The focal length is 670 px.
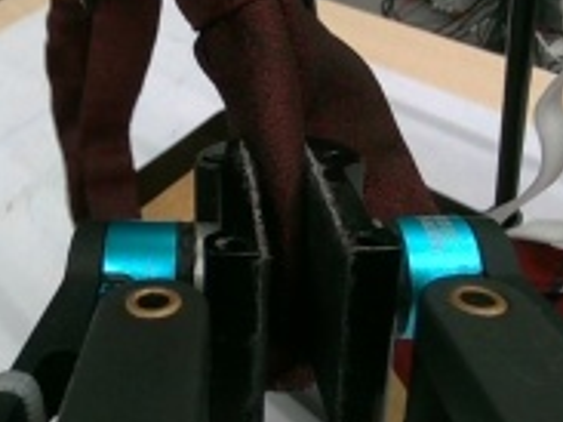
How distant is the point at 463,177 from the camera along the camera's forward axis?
1.083 feet

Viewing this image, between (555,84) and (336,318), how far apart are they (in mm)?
90

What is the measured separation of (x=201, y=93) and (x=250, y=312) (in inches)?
12.98

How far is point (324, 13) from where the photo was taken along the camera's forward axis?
45.3cm

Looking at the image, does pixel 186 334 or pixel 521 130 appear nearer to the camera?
pixel 186 334

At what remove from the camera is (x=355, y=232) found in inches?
3.25

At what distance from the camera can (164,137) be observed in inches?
14.71

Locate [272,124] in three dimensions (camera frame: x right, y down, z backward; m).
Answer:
(-0.002, -0.012, -0.096)

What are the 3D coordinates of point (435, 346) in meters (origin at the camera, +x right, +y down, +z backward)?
(0.015, 0.014, -0.071)

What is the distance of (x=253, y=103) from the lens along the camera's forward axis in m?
0.096

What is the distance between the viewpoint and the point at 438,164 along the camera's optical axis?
33.8 centimetres

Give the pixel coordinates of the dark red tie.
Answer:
[275, 66]

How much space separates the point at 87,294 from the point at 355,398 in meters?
0.036

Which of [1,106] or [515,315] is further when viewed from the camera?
[1,106]

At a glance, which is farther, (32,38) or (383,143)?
(32,38)

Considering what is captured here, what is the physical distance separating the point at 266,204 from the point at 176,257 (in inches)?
0.79

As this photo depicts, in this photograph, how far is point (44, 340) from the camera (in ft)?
0.232

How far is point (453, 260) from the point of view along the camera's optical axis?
0.084m
